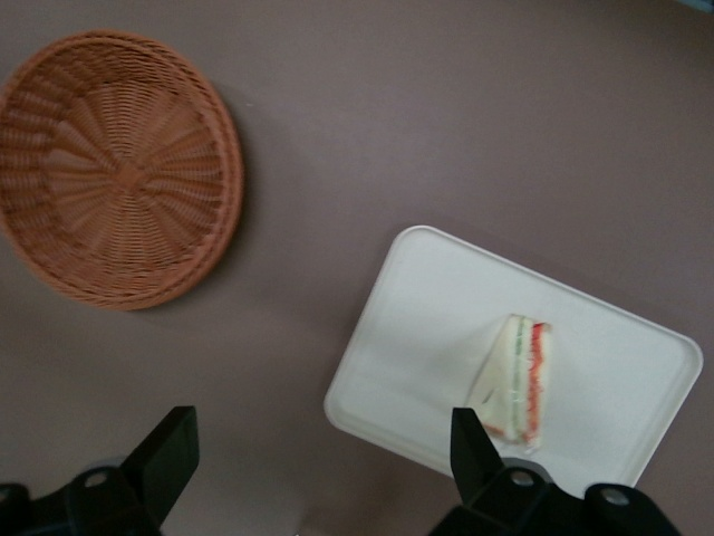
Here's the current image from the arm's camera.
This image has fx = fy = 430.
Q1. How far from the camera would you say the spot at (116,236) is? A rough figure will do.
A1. 51 centimetres

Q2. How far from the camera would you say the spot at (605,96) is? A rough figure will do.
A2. 46 centimetres

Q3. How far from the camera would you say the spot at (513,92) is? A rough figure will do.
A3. 47 centimetres

